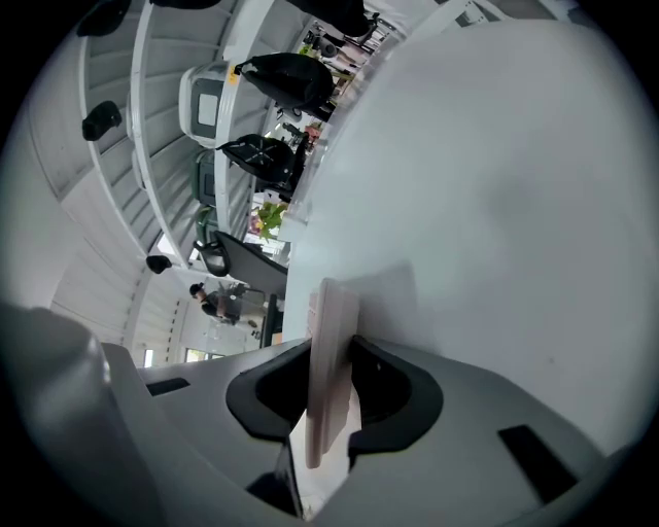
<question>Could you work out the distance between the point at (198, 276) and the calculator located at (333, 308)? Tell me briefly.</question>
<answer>Somewhere around 4710 millimetres.</answer>
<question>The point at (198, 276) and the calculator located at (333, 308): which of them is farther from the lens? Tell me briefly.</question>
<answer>Looks like the point at (198, 276).</answer>
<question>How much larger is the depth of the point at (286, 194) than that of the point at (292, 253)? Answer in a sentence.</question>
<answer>The point at (286, 194) is 950 millimetres farther back.</answer>
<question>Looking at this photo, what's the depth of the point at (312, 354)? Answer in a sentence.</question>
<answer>It's about 89 millimetres away.</answer>
